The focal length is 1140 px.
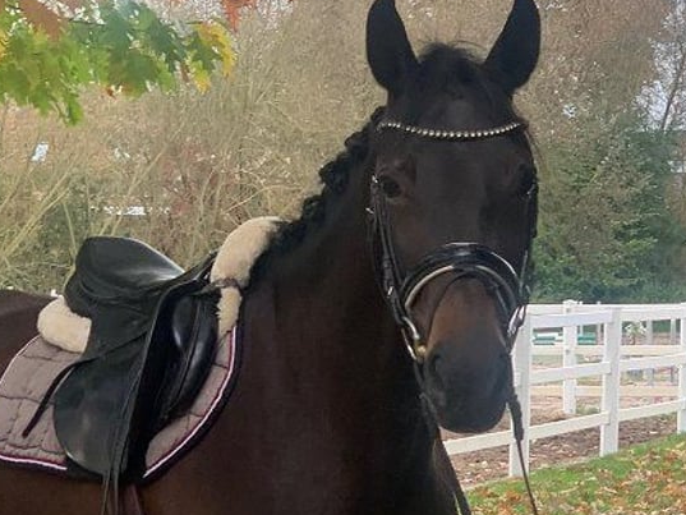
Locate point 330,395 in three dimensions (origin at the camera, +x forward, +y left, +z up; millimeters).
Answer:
(2446, 27, -296)

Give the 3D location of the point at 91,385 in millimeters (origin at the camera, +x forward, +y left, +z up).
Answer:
(2765, 603, -307)

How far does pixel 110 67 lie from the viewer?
4544 mm

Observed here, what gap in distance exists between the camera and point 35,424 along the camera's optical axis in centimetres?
290

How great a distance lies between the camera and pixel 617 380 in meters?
11.1

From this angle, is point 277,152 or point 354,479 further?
point 277,152

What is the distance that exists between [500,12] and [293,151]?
5.35 m

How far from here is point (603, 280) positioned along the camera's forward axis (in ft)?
88.0

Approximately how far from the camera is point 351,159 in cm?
253

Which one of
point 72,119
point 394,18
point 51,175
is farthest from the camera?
point 51,175

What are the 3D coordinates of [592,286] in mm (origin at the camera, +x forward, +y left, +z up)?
(26974, -5926, -697)

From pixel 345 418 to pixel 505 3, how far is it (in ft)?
59.8

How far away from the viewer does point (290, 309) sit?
257 centimetres

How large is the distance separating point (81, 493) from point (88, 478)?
62 mm

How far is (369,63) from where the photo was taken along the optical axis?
7.71 feet

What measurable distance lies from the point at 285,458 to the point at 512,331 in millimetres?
621

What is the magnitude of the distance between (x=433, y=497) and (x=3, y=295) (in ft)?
5.69

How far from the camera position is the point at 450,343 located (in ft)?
6.37

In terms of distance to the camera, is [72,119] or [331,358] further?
[72,119]

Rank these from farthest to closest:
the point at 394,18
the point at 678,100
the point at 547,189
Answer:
the point at 678,100 > the point at 547,189 > the point at 394,18

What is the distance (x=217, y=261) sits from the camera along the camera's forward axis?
106 inches

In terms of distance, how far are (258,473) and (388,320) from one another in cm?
44

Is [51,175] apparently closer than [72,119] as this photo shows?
No
